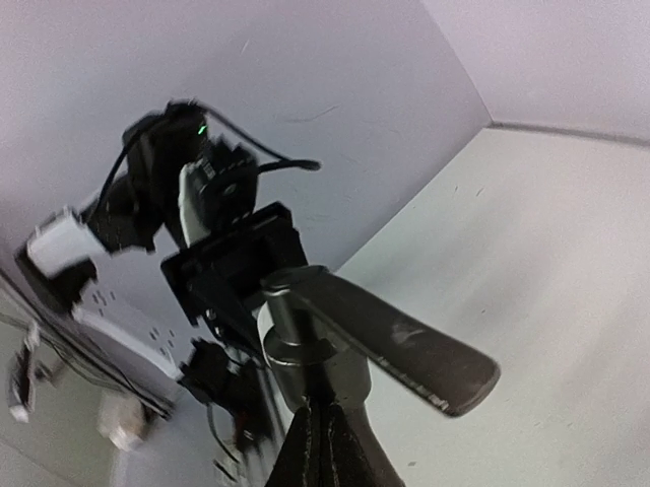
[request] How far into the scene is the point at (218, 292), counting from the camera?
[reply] 20.5 centimeters
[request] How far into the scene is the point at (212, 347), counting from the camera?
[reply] 52.3 centimeters
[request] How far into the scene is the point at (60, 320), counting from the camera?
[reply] 60.9 centimeters
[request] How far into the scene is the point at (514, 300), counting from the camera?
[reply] 39.7 centimeters
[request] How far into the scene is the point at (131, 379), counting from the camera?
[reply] 69.4 centimeters
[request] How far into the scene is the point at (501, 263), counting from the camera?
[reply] 45.6 centimeters
